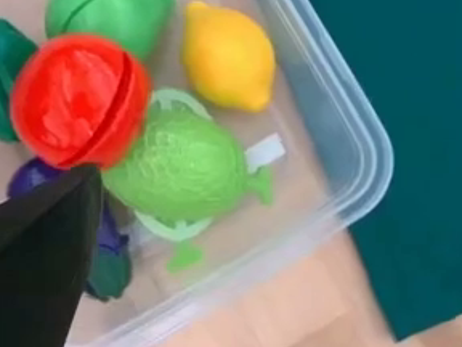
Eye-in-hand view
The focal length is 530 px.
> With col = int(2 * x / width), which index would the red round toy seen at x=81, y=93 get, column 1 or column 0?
Column 0
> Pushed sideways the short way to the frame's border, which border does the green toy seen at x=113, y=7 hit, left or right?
Left
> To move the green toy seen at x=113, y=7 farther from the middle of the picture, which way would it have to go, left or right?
Left
